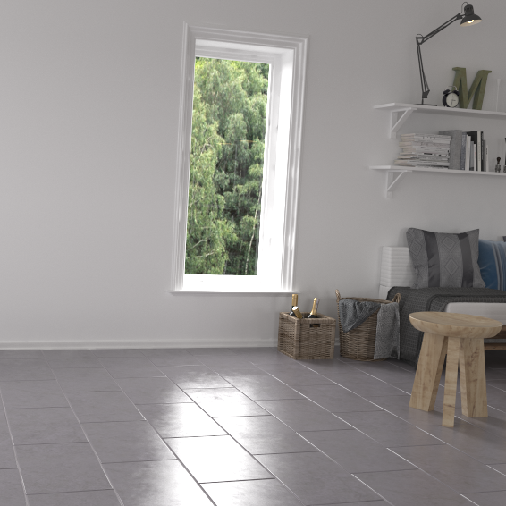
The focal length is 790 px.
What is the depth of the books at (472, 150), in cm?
553.1
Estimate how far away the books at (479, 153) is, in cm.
553.9
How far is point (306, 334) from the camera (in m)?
5.023
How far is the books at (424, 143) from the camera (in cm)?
547.7
